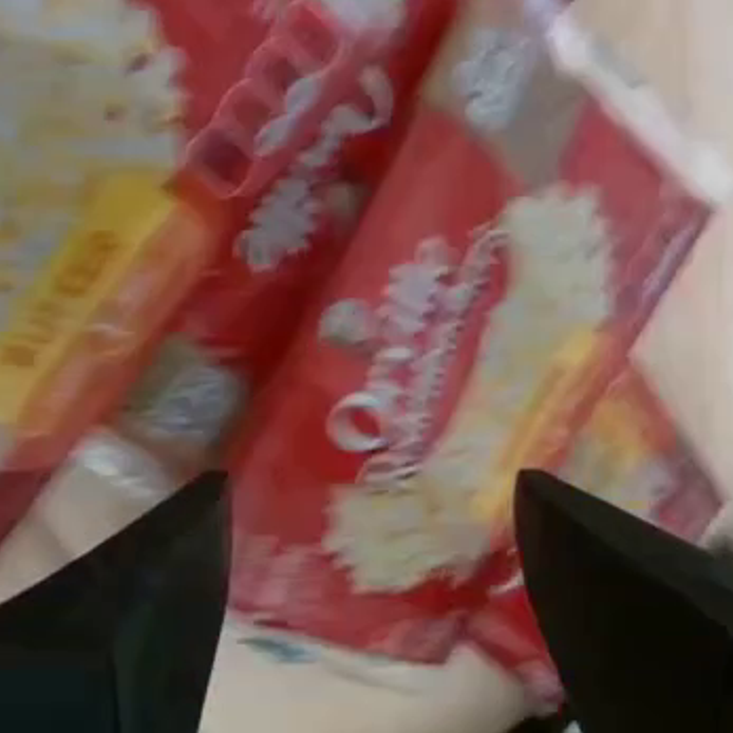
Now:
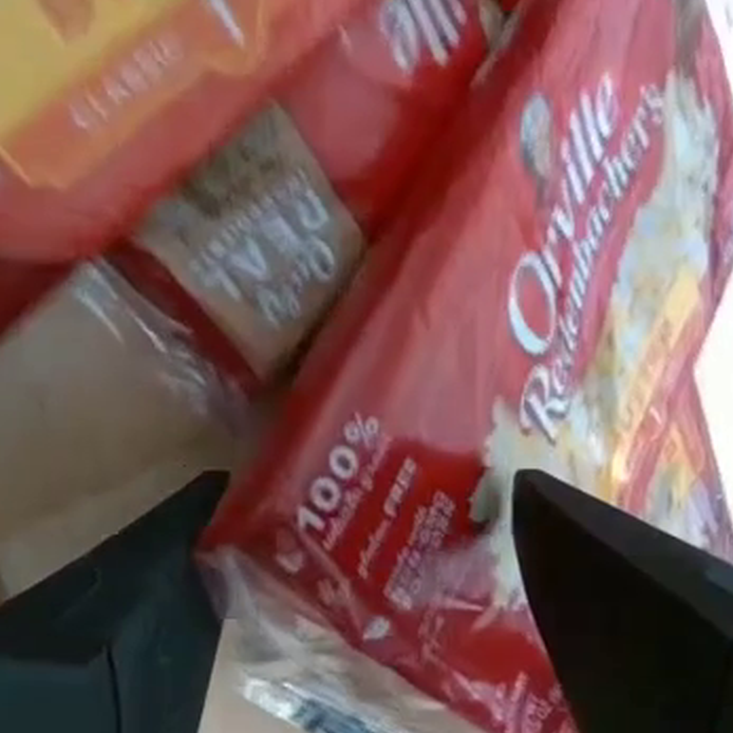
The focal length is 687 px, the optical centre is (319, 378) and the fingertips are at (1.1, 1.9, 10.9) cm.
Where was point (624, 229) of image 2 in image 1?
[479, 326]
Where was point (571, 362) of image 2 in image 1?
[420, 438]
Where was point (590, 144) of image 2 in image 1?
[418, 291]
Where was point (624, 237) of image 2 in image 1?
[480, 332]
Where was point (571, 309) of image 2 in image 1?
[414, 405]
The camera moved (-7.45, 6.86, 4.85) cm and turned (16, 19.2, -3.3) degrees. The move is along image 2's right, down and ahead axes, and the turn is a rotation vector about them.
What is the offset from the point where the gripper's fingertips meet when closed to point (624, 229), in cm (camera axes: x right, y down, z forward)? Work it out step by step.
Same point in image 1: (479, 326)
Lens distortion: small
Corrected for the turn = (479, 326) rotated by (-16, -19.2, 3.3) degrees = (242, 523)
Parallax in x = 242 - 624 = -382 px
Pixels from centre = 242 - 319 = -77 px
Depth = (focal length * move right - pixels from centre * move ahead) / parallax = (687 * (-7.45) - (-77) * 4.85) / (-382) = (-5118.15 - (-373.45)) / (-382) = -4744.7 / (-382) = 12.4 cm
Right of the camera = (x - centre x) * depth / focal length = (624 - 319) * 12.4 / 687 = 5.5 cm
Down from the camera = (y - centre y) * depth / focal length = (229 - 378) * 12.4 / 687 = -2.7 cm
Offset = (right, down, depth) - fingertips = (5.5, -2.7, 12.4) - (1.1, 1.9, 10.9) = (4.4, -4.6, 1.5) cm
If I closed now, would that point be between the fingertips? no
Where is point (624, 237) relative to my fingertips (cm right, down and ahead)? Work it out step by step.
Same point in image 1: (480, 332)
Lens distortion: small
Corrected for the turn = (480, 332) rotated by (-16, -19.2, 3.3) degrees = (243, 530)
Parallax in x = 243 - 624 = -381 px
Pixels from centre = 243 - 319 = -76 px
Depth = (focal length * move right - pixels from centre * move ahead) / parallax = (687 * (-7.45) - (-76) * 4.85) / (-381) = (-5118.15 - (-368.6)) / (-381) = -4749.55 / (-381) = 12.5 cm
Right of the camera = (x - centre x) * depth / focal length = (624 - 319) * 12.5 / 687 = 5.5 cm
Down from the camera = (y - centre y) * depth / focal length = (237 - 378) * 12.5 / 687 = -2.6 cm
Offset = (right, down, depth) - fingertips = (5.5, -2.6, 12.5) - (1.1, 1.9, 10.9) = (4.4, -4.5, 1.6) cm
If I closed now, would that point be between the fingertips? no
